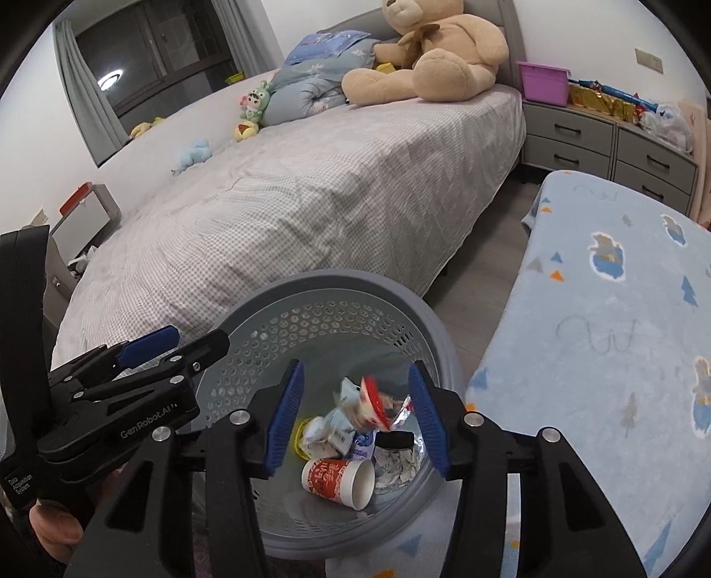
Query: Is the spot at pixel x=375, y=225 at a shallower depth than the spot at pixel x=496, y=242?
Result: Yes.
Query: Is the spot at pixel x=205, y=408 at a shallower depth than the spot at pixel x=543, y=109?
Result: Yes.
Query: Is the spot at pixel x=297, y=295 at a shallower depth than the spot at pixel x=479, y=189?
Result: Yes.
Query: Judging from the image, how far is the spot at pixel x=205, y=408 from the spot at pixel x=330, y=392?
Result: 204 mm.
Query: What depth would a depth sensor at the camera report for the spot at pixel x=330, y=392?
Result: 404 mm.
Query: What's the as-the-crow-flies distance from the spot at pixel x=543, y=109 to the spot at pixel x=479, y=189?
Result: 656 mm.
